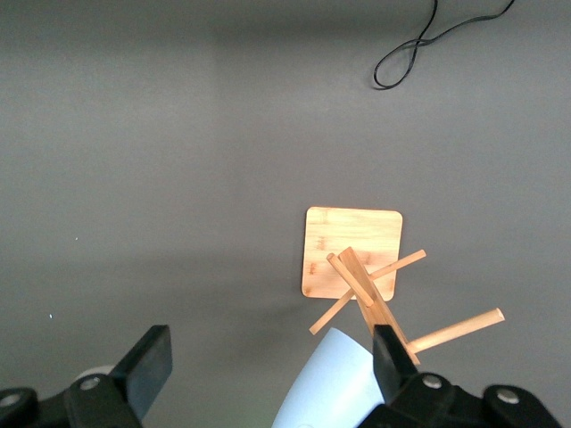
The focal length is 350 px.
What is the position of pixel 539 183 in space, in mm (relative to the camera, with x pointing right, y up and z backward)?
(416, 53, -567)

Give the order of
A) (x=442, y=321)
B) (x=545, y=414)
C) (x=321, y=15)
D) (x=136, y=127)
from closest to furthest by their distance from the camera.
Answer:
(x=545, y=414) < (x=321, y=15) < (x=136, y=127) < (x=442, y=321)

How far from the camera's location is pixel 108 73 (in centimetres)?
54.6

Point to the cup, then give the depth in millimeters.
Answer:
(332, 384), 293 millimeters

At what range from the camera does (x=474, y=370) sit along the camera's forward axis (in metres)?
0.632

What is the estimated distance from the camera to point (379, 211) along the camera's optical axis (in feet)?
1.871

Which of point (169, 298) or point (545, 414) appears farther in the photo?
point (169, 298)

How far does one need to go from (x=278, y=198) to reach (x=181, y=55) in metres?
0.273

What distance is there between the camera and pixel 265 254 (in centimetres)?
59.8

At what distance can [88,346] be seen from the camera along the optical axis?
2.093ft

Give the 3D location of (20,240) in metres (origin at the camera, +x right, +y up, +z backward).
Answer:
(-0.472, -0.044, -0.602)

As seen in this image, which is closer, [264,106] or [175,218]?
[264,106]

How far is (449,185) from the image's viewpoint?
1.869ft

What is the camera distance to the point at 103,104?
55.6cm

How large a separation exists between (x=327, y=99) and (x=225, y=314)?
41.0 cm

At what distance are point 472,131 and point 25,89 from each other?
0.726 metres

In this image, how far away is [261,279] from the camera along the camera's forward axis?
0.607 meters

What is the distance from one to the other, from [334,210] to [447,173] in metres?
0.197
